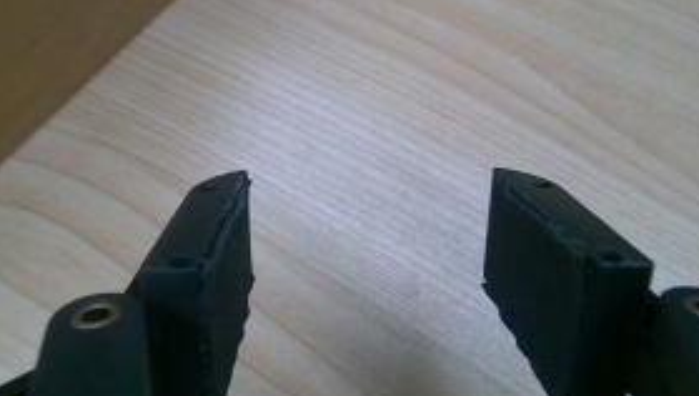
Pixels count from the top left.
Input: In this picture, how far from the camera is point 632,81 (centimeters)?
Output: 17.2 centimeters
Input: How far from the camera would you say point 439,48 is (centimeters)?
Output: 17.6 centimeters
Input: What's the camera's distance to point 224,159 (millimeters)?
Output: 156 millimeters
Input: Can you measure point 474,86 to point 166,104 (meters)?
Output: 0.095 meters
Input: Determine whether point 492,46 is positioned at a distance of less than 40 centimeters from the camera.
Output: yes
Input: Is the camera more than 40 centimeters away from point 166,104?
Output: no
